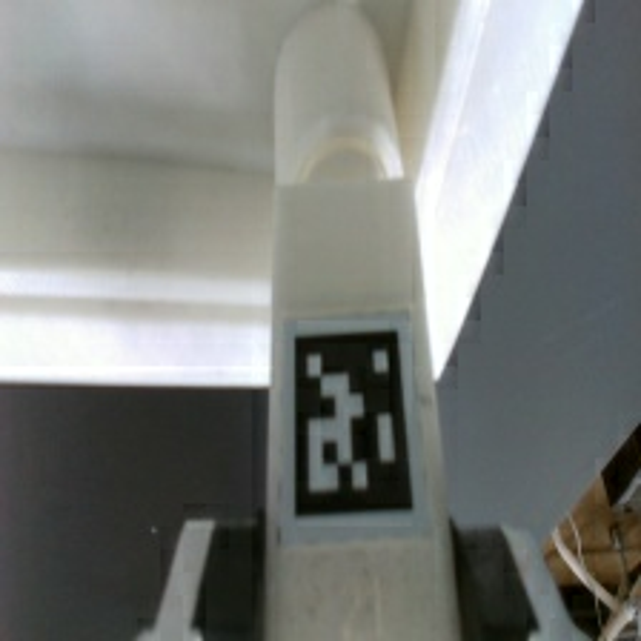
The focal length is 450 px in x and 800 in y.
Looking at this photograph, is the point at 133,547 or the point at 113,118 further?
the point at 133,547

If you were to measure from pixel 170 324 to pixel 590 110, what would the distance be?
0.138 metres

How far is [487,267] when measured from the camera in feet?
0.585

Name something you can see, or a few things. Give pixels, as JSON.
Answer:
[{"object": "black-and-white tag", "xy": [350, 419]}]

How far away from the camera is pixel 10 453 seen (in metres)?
0.214

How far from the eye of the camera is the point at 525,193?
16.1 centimetres

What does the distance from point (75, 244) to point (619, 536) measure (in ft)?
8.774

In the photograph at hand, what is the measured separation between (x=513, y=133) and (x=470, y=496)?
19.1cm

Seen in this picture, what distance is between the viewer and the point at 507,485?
27.3 cm

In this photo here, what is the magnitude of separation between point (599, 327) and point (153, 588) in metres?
0.277

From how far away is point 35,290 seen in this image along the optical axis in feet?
0.409

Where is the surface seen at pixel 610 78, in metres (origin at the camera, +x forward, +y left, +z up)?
(0.142, -0.089, 0.042)

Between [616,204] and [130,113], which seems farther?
[616,204]

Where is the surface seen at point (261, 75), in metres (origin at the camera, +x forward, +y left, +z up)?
(0.129, 0.018, 0.038)

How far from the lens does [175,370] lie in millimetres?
144

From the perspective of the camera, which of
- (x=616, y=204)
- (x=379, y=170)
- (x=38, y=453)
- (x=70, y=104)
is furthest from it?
(x=38, y=453)

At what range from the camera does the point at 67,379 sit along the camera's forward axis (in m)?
0.141

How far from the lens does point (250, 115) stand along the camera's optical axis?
0.134 m
